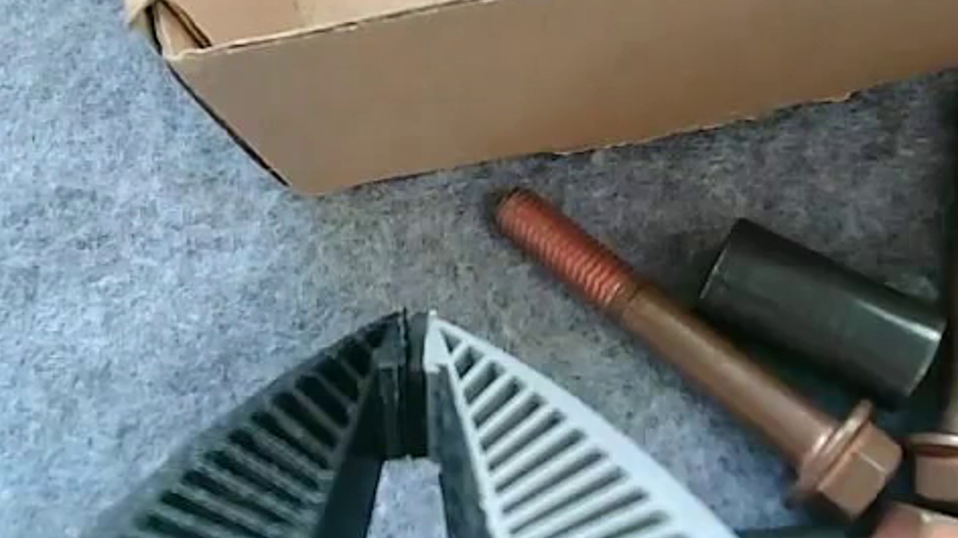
| the sleeve @ (x=820, y=307) real width (m) | 0.015 |
| depth of the sleeve @ (x=820, y=307) (m) | 0.135 |
